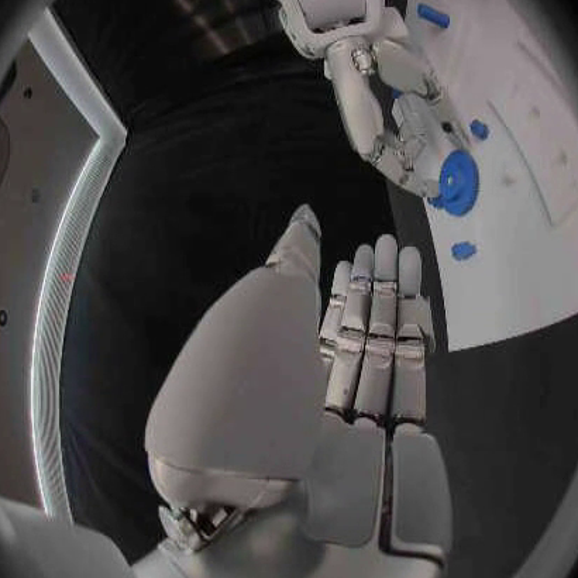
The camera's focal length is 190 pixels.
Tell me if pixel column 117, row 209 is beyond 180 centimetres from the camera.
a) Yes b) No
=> b
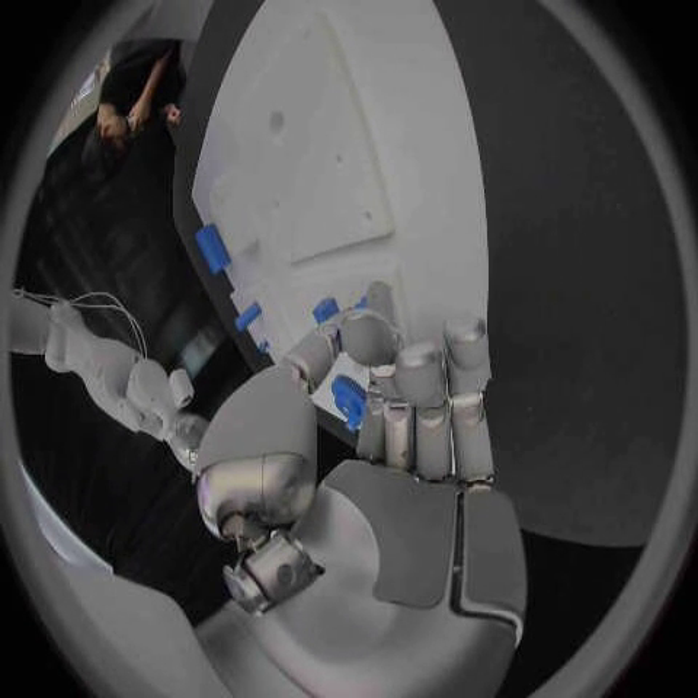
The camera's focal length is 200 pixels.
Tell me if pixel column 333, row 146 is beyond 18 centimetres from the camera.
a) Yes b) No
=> b
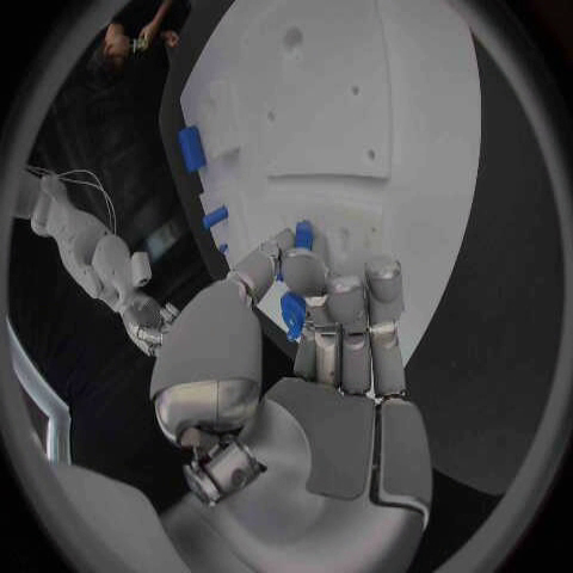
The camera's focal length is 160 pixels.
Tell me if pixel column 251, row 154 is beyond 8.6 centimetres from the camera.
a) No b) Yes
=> b
